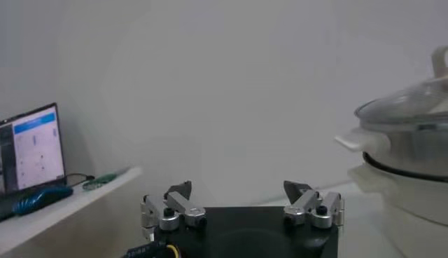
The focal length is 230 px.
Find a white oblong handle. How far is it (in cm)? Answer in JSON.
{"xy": [371, 141], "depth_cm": 29.2}
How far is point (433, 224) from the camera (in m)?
0.261
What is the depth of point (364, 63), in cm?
58.1
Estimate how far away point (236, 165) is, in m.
0.670
